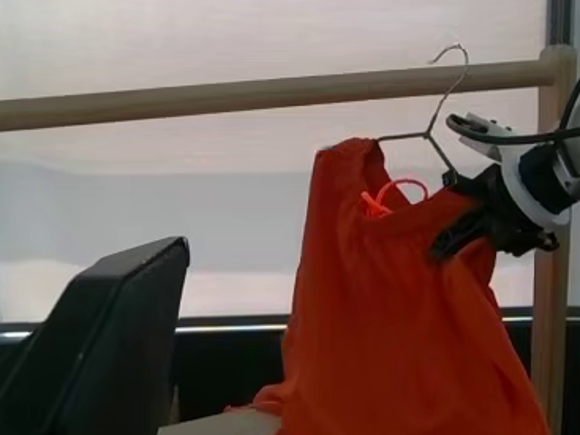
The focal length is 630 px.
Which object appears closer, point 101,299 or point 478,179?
point 101,299

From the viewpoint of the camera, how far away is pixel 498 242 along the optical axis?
452 millimetres

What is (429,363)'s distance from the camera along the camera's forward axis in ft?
1.600

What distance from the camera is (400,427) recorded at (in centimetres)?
49.9

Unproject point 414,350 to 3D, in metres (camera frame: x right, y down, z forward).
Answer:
(0.101, 0.107, 0.495)

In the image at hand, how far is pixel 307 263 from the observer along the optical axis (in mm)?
529

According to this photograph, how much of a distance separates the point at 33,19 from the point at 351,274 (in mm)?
652

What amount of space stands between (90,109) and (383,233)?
0.994 ft

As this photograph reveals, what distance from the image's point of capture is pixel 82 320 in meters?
0.074

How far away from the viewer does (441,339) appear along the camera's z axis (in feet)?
1.580

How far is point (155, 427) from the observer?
3.60 inches

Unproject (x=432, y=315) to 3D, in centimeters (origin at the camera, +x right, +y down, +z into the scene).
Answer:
(11.2, 7.8, 48.4)

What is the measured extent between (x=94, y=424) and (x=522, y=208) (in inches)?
15.94

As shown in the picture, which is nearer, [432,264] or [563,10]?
[432,264]

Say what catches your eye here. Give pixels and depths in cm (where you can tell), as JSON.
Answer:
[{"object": "thin wire hanger", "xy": [435, 116]}, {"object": "wooden rail", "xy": [190, 100], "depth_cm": 58.7}]

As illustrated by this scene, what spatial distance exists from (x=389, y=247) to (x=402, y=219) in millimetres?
26

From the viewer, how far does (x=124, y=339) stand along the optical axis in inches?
3.07

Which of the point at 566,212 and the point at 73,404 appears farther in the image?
the point at 566,212
